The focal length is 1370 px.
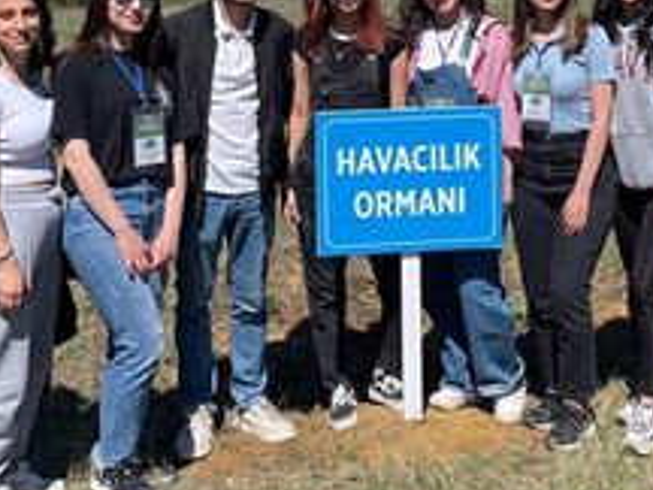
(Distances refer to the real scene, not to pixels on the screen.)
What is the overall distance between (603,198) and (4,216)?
2.18 metres

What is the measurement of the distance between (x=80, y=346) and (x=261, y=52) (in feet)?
7.54

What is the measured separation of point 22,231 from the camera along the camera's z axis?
186 inches

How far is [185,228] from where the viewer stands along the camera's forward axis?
531cm

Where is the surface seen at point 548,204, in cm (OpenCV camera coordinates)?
(86, -16, 525)

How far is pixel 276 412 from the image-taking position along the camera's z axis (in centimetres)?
577

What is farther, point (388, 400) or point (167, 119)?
point (388, 400)

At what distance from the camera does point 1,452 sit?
16.6 ft

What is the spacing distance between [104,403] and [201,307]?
56 cm

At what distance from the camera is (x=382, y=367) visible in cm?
605

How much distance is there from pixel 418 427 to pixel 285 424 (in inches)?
21.4

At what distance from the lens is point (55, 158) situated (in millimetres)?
4830

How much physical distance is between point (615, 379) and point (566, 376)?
32.9 inches

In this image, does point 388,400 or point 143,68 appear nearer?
point 143,68

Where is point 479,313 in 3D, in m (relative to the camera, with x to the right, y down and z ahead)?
(0.63, 0.28, 5.60)

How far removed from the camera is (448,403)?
5.87 metres

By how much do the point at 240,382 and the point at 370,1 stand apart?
1.66 meters

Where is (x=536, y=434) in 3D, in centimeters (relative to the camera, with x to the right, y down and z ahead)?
(85, 76, 556)

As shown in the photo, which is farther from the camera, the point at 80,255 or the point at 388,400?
the point at 388,400

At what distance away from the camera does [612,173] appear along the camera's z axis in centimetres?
517

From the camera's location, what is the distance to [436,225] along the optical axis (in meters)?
5.45
